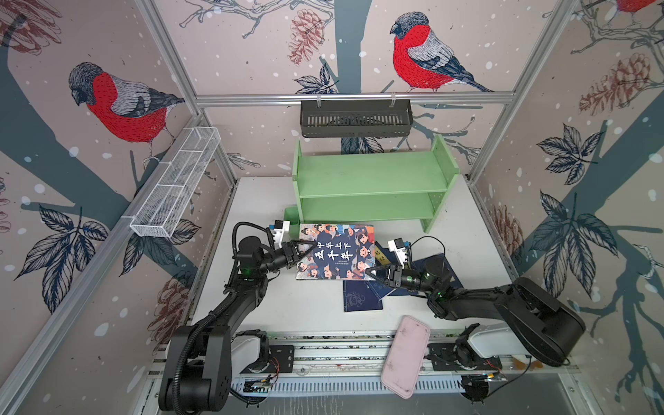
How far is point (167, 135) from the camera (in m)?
0.833
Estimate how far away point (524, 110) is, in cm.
93.2
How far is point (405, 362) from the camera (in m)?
0.714
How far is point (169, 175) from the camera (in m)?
0.773
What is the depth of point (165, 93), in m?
0.817
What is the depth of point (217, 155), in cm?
112.7
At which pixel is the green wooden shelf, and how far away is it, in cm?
(376, 186), 81.8 cm
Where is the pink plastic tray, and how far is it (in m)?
(405, 361), 0.717 m
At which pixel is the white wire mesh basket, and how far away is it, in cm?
(159, 215), 70.7 cm
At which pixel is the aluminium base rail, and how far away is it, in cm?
(326, 362), 74.7 cm
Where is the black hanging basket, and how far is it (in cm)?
(319, 119), 95.0 cm
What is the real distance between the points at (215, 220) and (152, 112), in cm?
51.7
